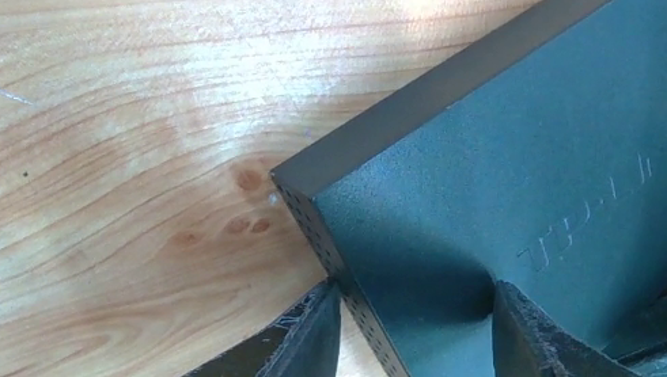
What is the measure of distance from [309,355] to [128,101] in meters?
0.06

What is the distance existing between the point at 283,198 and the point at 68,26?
0.05 metres

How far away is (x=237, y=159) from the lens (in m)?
0.13

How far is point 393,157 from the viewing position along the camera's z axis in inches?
4.80

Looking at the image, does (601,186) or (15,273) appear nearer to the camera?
(15,273)

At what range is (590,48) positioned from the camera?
0.14 meters

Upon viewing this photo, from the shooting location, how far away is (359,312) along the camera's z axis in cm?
14.4

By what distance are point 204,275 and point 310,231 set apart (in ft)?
0.09

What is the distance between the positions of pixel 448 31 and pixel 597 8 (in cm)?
3.7

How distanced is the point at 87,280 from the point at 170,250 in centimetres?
1.7

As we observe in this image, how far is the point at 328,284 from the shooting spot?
13.8cm

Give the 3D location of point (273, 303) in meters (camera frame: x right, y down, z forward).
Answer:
(-0.014, 0.028, 0.147)

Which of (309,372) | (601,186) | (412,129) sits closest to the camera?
(309,372)

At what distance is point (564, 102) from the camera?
0.14m

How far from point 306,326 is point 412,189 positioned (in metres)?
0.04

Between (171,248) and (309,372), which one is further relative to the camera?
(171,248)

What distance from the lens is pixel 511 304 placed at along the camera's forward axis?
118 millimetres

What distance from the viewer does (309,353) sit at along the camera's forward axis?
0.10m

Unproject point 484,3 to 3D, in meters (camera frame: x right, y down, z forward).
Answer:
(0.039, -0.048, 0.152)

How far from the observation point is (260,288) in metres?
0.14

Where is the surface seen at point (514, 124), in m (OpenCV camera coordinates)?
(0.042, -0.015, 0.134)

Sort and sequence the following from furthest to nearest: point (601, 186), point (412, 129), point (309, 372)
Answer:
point (601, 186) → point (412, 129) → point (309, 372)
